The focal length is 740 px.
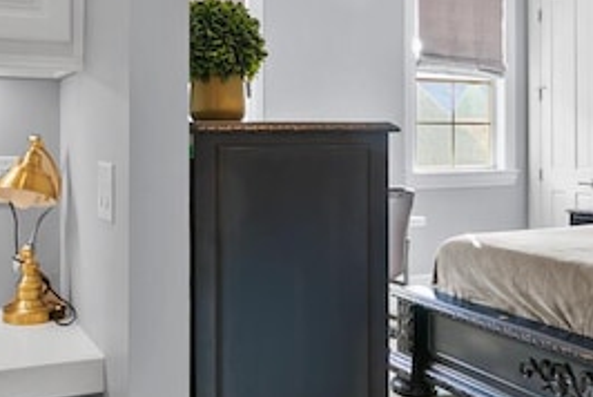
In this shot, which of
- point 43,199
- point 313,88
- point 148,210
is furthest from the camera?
point 313,88

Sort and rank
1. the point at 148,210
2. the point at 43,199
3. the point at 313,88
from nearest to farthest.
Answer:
the point at 148,210 → the point at 43,199 → the point at 313,88

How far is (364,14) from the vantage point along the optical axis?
207 inches

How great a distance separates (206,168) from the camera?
1532 mm

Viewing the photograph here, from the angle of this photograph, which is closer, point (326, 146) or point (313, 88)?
point (326, 146)

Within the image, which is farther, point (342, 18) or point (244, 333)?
point (342, 18)

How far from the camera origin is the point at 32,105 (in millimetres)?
2001

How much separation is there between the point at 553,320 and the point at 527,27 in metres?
3.66

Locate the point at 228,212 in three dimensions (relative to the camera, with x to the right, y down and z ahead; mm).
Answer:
(-146, 28, 1562)

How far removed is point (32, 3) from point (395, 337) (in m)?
2.66

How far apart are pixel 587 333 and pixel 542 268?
309mm

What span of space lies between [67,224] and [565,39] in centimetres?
466

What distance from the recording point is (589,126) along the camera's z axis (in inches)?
214

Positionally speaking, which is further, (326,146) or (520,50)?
(520,50)

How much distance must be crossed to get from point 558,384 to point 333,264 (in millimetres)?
1527

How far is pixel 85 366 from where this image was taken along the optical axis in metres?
1.59

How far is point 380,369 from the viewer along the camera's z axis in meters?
1.79

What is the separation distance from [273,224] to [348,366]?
1.30ft

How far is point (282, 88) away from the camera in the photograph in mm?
4989

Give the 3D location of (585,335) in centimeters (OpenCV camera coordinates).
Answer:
(103, 49, 277)

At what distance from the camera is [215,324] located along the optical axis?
1.56 meters

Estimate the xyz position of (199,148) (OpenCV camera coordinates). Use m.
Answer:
(-0.20, -0.11, 1.53)

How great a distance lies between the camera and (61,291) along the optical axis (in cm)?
204
